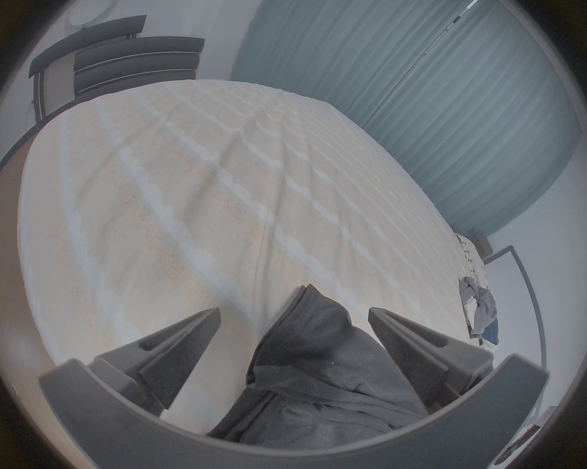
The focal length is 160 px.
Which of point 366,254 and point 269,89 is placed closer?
point 366,254

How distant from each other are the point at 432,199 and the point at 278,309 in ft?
5.857

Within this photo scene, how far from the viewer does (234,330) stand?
100mm

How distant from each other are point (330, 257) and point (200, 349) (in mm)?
148

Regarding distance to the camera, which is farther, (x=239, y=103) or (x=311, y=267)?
(x=239, y=103)

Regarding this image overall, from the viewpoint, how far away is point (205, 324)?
7.3 cm

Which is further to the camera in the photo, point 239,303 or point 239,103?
point 239,103

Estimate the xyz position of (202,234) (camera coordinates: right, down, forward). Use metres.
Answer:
(-0.076, -0.001, 0.123)

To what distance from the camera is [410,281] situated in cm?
23.8

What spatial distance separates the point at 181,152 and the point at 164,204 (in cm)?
7.9

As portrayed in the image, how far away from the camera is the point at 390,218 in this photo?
0.317m

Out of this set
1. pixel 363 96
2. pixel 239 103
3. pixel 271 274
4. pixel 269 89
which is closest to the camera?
pixel 271 274

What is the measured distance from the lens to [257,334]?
0.347 feet

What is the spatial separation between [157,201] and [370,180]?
16.86 inches

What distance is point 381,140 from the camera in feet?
3.881

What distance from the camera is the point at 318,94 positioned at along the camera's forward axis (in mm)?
1208

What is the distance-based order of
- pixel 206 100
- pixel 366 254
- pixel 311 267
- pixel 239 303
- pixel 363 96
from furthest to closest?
pixel 363 96
pixel 206 100
pixel 366 254
pixel 311 267
pixel 239 303

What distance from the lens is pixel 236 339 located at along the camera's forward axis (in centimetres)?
9.7

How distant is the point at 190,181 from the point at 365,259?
0.231 m

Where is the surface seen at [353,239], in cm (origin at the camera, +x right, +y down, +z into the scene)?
(8.4, 0.6, 21.4)

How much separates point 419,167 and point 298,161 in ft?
4.952

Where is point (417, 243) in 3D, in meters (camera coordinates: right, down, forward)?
(0.313, 0.022, 0.337)

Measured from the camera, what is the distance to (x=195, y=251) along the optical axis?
4.48 inches
